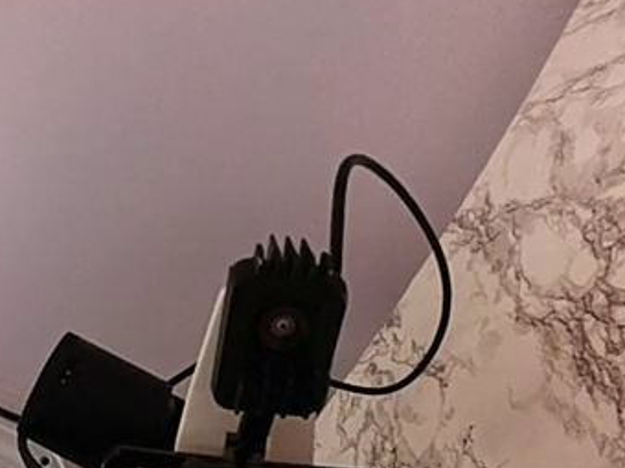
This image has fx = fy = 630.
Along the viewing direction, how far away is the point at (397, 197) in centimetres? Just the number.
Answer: 70
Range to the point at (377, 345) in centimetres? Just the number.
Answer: 64
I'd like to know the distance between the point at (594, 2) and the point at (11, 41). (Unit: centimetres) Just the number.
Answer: 62
